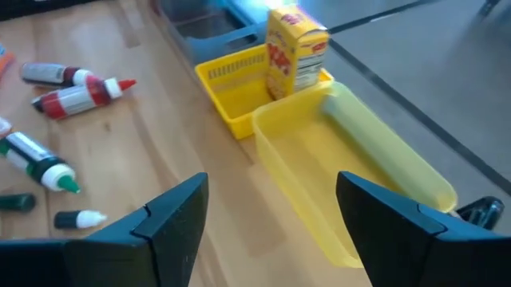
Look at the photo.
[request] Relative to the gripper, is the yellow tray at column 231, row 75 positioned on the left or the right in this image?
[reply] left
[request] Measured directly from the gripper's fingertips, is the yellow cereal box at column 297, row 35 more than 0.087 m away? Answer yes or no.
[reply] yes
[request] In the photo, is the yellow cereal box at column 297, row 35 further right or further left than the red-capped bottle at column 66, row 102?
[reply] right
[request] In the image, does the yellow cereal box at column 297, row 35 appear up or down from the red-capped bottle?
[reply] up
